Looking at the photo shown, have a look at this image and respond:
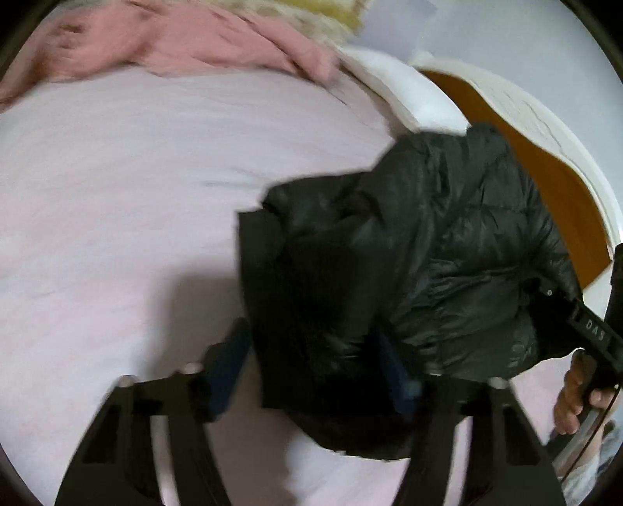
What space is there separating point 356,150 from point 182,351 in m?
0.467

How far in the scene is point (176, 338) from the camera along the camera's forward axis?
149mm

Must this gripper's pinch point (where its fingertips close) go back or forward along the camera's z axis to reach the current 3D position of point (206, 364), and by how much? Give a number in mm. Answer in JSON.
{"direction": "back", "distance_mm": 55}

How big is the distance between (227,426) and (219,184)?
0.236 metres

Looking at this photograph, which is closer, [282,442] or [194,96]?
[282,442]

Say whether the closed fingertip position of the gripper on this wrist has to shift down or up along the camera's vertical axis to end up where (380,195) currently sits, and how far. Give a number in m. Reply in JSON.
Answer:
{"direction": "up", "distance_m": 0.068}

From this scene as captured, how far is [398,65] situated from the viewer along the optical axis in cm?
62.0

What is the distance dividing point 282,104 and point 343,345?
1.820 ft

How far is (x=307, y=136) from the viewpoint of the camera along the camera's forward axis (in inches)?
15.90

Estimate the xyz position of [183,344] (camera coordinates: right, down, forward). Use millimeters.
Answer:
(-92, 62, 150)

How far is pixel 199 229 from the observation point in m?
0.207

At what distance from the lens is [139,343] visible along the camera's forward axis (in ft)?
0.434

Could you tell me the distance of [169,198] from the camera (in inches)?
8.21

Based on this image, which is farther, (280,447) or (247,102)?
(247,102)

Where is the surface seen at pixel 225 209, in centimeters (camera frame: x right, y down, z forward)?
(-8.6, -5.2, 23.1)

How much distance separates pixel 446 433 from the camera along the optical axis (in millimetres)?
44

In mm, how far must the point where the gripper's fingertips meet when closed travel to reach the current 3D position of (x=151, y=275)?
135

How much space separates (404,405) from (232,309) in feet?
0.491

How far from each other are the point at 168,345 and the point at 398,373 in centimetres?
15.2

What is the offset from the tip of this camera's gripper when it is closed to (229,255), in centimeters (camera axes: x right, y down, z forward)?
(-7.2, -3.9, 7.7)

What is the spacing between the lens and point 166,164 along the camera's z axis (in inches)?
9.04

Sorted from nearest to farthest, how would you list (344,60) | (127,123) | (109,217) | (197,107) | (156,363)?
(156,363) < (109,217) < (127,123) < (197,107) < (344,60)

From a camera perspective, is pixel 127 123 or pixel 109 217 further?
pixel 127 123

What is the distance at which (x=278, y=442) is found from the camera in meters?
0.135

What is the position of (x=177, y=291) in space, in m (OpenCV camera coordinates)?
(-0.105, 0.025, 0.169)

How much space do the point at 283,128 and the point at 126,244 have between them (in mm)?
339

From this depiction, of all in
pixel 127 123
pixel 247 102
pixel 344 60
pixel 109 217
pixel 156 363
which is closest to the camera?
pixel 156 363
